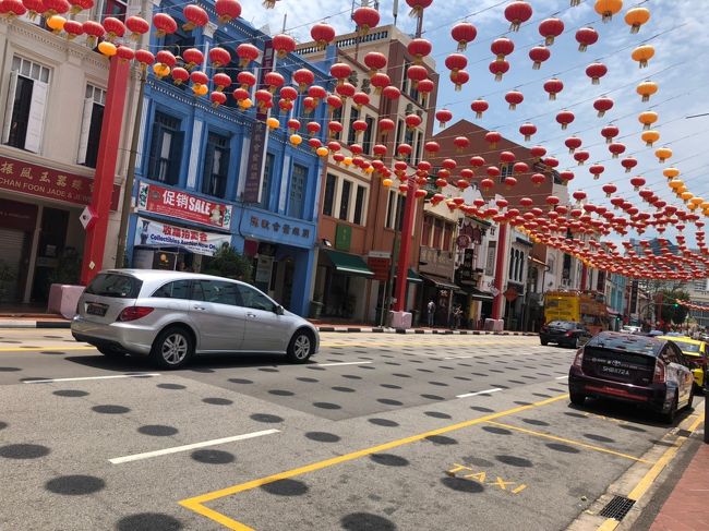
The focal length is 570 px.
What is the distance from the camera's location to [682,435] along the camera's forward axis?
9.23 m

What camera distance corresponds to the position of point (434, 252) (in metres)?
38.8

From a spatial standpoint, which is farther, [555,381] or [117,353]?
[555,381]

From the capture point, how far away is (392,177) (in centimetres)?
3459

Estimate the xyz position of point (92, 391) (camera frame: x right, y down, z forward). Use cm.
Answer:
(-331, 160, 714)

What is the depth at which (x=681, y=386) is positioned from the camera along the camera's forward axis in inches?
420

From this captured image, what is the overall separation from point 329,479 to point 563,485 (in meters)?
2.48

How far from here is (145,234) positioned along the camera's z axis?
2023 cm

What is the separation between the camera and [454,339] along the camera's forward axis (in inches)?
1105

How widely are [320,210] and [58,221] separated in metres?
13.1

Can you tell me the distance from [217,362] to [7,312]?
29.1 ft

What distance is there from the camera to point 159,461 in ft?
16.2

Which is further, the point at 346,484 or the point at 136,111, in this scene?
the point at 136,111

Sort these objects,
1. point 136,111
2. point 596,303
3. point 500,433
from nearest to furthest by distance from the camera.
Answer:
1. point 500,433
2. point 136,111
3. point 596,303

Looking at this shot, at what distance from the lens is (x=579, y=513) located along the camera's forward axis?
5.09 meters

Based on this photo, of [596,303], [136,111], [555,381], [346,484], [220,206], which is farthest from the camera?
[596,303]

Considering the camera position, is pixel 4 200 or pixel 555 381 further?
pixel 4 200

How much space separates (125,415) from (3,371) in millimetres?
2795

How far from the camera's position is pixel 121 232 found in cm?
1684

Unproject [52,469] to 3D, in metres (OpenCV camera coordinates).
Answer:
(-2.39, 1.61, 4.48)

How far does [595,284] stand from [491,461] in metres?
80.2

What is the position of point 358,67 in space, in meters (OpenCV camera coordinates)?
(0.21, -11.02, 31.41)

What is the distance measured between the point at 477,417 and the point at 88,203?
15.4 m
